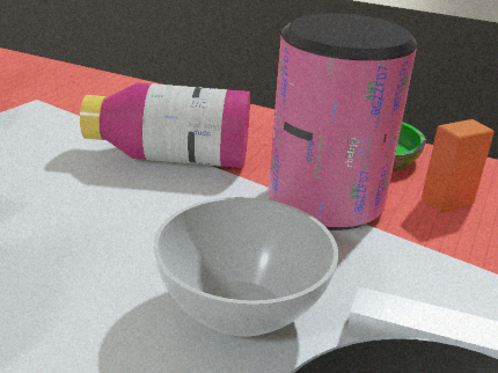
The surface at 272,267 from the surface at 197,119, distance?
12.7 centimetres.
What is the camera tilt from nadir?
61 degrees.
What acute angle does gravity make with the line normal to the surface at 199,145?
86 degrees.
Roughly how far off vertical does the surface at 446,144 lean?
0 degrees.
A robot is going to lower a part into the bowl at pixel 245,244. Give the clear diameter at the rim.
8.0 centimetres.
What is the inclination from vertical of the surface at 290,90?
0 degrees.
